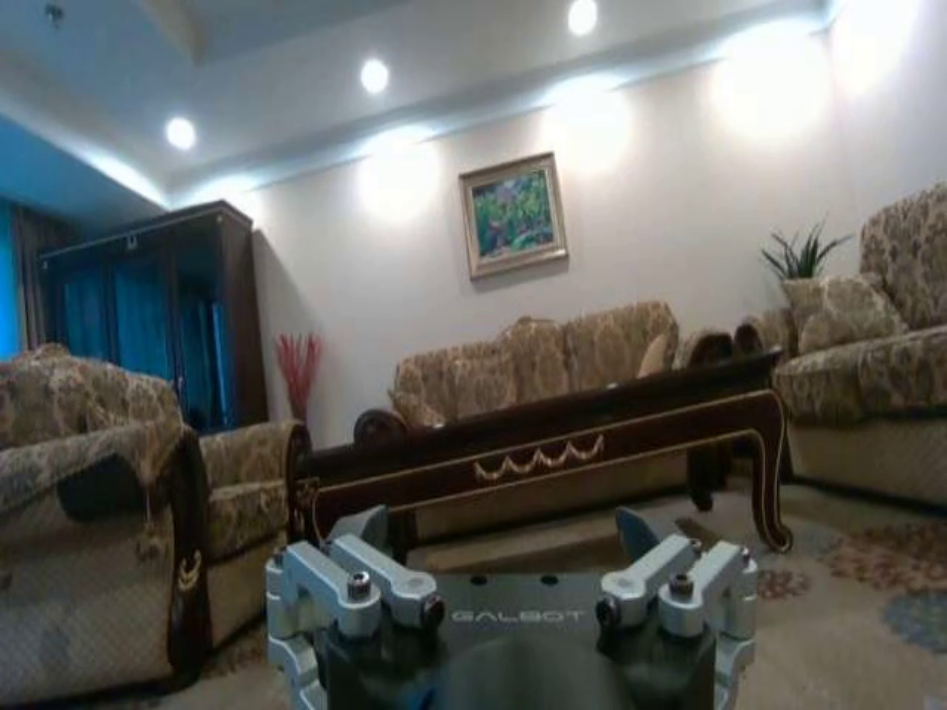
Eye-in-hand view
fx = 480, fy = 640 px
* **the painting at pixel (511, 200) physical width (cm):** 74.9
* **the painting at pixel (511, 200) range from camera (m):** 3.844
